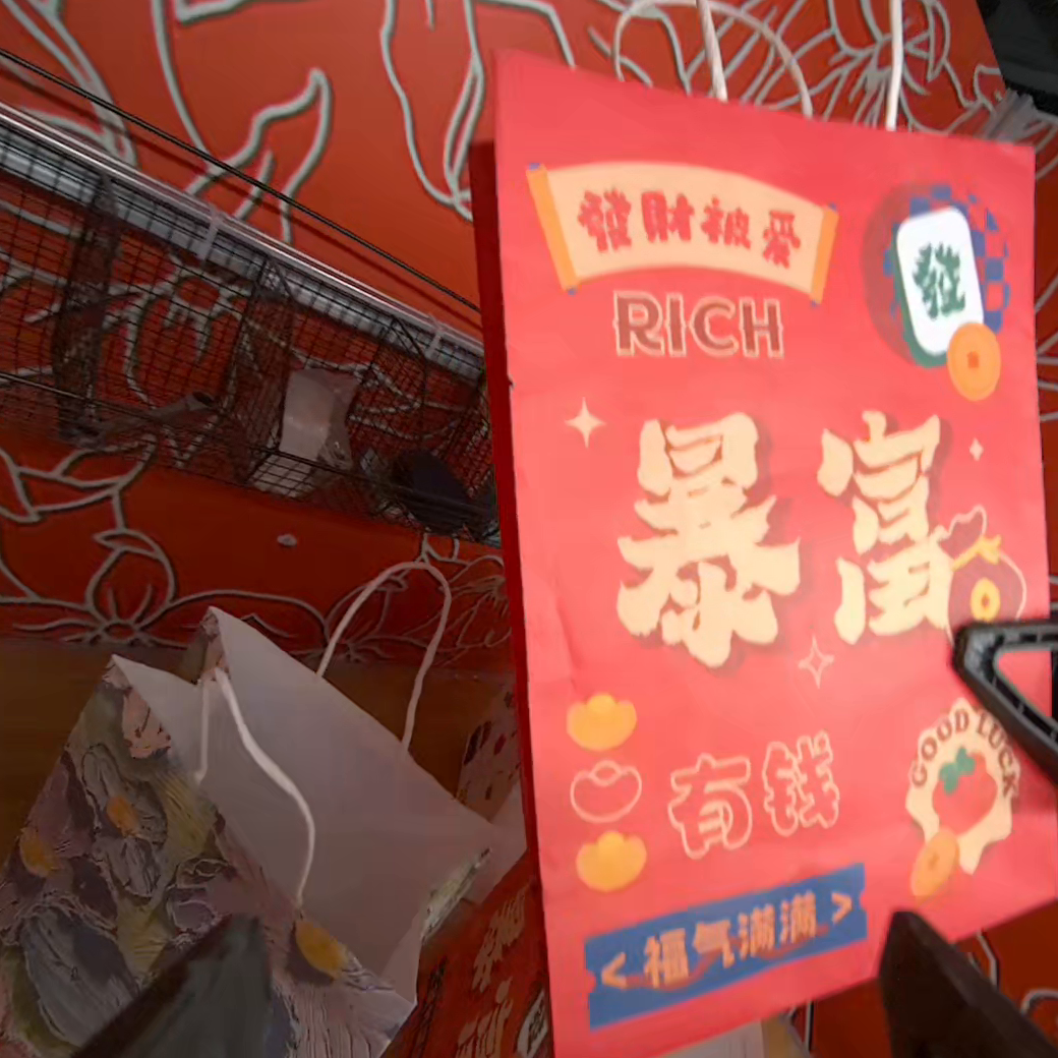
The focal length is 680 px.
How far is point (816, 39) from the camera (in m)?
0.662
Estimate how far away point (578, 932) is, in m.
0.197
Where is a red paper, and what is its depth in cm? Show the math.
Location: (764, 397)
Opposite edges: (753, 110), (787, 1006)
Span in pixels = √((787 − 753)² + (1006 − 110)²) = 897 px
True span ≈ 26.6 cm
Depth = focal length × true span / span in pixels = 680 × 26.6 / 897 = 20.2 cm
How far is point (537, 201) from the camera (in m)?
0.183
